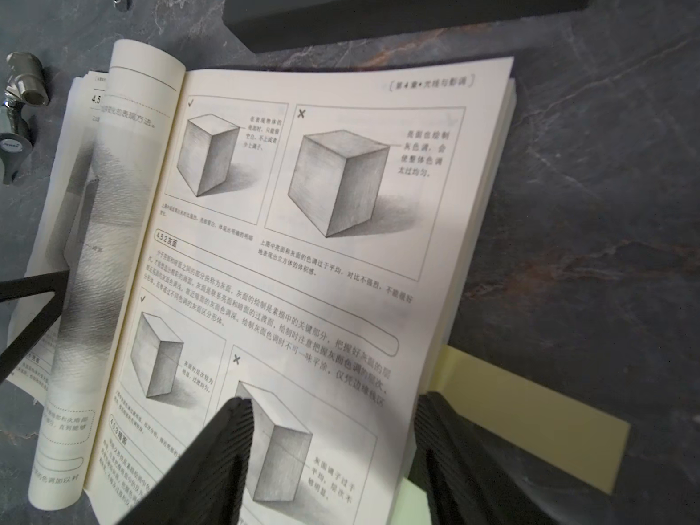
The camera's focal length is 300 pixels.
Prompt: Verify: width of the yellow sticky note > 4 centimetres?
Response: no

